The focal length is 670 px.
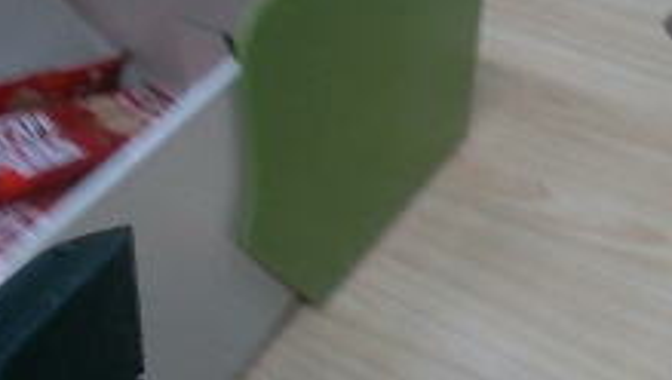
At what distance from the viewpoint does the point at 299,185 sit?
0.202 meters

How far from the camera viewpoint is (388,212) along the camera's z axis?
10.53 inches

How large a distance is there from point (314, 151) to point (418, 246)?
0.083m

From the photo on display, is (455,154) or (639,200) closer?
(639,200)

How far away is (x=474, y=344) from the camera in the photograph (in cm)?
23.2

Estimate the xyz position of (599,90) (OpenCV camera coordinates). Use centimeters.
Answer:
(13.2, -4.9, 33.5)

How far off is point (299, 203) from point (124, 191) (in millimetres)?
66

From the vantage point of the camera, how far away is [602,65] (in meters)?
0.349

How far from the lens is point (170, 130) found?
0.514 feet

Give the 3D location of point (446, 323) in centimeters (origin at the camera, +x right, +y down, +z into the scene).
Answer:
(4.0, 4.9, 23.9)

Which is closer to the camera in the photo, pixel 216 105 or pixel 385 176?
pixel 216 105

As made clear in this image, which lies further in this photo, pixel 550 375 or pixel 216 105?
pixel 550 375

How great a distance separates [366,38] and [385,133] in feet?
0.140

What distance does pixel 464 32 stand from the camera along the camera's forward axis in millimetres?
267

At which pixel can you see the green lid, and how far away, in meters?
(369,68), 0.213 meters

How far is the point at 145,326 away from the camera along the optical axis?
6.87 inches

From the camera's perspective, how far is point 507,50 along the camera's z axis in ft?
1.194

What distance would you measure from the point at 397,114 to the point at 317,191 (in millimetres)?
48
